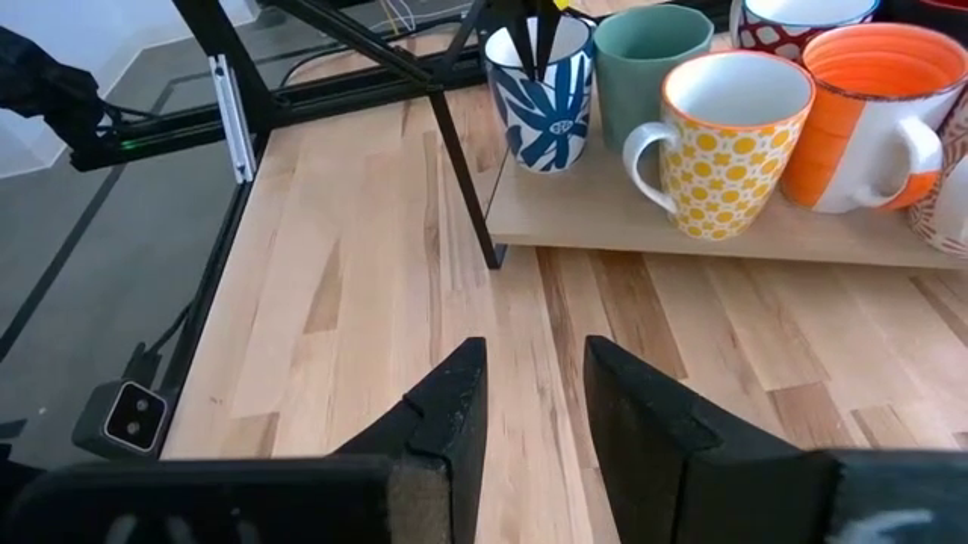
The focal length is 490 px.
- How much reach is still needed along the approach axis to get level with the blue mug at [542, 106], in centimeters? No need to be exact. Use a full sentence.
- The gripper's remaining advance to be level with the blue mug at [542, 106] is 30 centimeters.
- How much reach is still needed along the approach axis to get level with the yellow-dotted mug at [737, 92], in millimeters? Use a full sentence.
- The approach-axis offset between the TCP and the yellow-dotted mug at [737, 92] is 243 millimeters.
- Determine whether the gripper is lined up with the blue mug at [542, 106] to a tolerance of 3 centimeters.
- No.
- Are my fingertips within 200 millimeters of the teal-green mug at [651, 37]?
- No.
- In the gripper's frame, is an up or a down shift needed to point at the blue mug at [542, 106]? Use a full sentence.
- In the end effector's frame, pointing straight at the blue mug at [542, 106] requires the gripper to move up.
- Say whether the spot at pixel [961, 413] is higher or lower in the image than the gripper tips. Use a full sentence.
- The spot at pixel [961, 413] is lower in the image.
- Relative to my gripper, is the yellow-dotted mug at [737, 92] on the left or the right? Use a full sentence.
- The yellow-dotted mug at [737, 92] lies to the gripper's right.
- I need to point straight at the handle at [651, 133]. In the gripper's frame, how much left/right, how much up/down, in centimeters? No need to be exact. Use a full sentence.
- To line the gripper up with the handle at [651, 133] in its own frame, it should move 9 centimeters right and 3 centimeters up.
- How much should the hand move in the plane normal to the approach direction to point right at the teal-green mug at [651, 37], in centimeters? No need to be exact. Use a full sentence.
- The in-plane displacement from the gripper axis to the teal-green mug at [651, 37] amounts to 12 centimeters right and 10 centimeters up.
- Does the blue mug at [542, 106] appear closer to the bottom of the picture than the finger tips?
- No.
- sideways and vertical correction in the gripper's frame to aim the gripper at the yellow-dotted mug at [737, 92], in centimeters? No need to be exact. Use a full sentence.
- In the end effector's frame, pointing the fingers straight at the yellow-dotted mug at [737, 92] calls for a shift of 15 centimeters right and 5 centimeters up.
